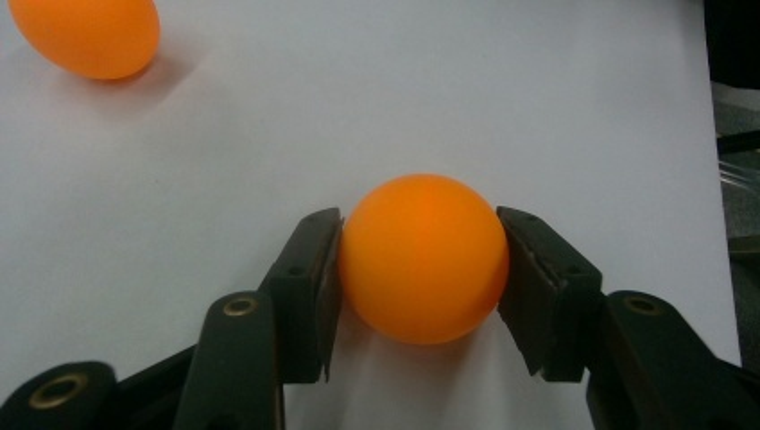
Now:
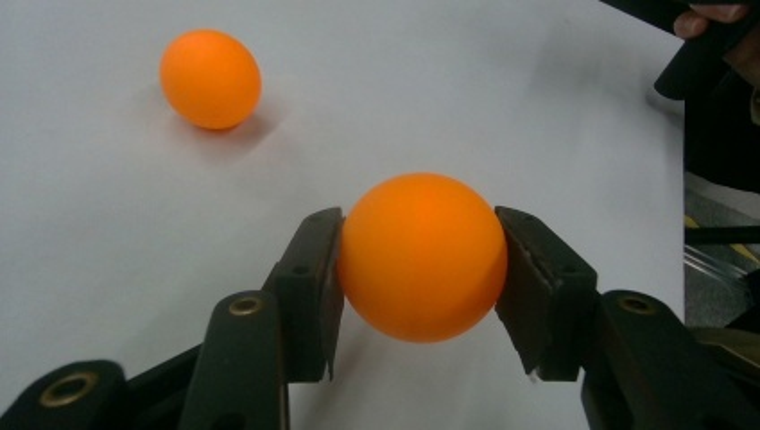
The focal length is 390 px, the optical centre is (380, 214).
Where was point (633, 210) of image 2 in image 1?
[648, 107]
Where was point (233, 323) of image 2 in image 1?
on the gripper
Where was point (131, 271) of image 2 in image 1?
[8, 264]
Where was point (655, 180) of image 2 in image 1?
[672, 68]
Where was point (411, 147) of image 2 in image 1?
[364, 70]
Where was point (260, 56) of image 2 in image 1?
out of view
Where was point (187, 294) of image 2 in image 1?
[83, 283]
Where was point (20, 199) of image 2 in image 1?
out of view
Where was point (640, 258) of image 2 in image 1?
[662, 163]
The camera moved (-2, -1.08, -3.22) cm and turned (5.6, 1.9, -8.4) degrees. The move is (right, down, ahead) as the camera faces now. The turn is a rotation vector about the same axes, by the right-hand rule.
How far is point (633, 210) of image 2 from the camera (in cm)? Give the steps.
Match in image 1: (648, 107)
Lens distortion: small
Without the rotation = (648, 107) rotated by (-5.6, -1.9, 8.4) degrees = (635, 186)
Shift in y = 186 − 210 = -24 px
Pixels from centre = 186 − 214 = -28 px
Depth = (focal length × move down − pixels from centre × move ahead) ÷ shift = (390 × (-1.08) − (-28) × (-3.22)) ÷ (-24) = (-421.2 − 90.16) ÷ (-24) = -511.36 ÷ (-24) = 21.3 cm
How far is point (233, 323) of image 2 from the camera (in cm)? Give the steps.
Match in image 1: it moves with the camera, so can't triangulate
Estimated depth ≈ 6.1 cm
